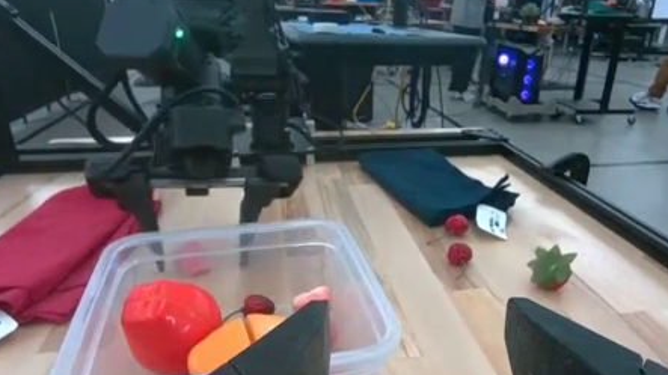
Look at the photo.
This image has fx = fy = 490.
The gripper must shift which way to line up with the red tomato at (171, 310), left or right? Left.
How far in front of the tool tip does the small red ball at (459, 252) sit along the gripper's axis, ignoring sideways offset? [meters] 0.330 m.
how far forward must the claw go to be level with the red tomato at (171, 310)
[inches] 6.5 in.
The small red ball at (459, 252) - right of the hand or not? Yes.
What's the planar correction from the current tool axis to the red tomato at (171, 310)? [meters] 0.133 m left / 0.093 m down.
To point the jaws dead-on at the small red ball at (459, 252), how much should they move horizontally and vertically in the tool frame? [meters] 0.070 m right / 0.124 m down.
